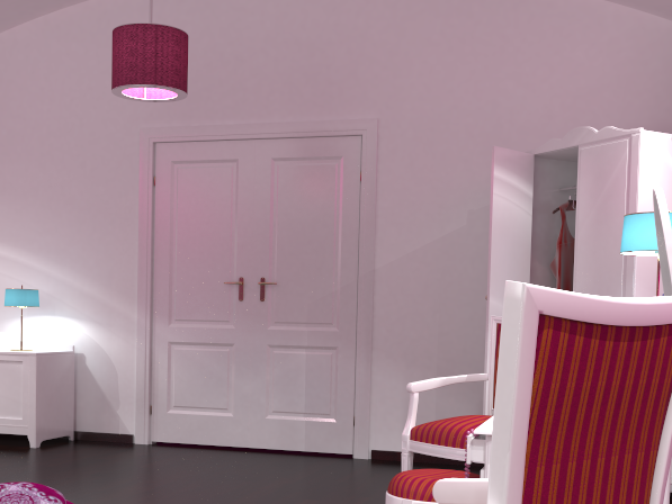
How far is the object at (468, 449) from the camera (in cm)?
275.3
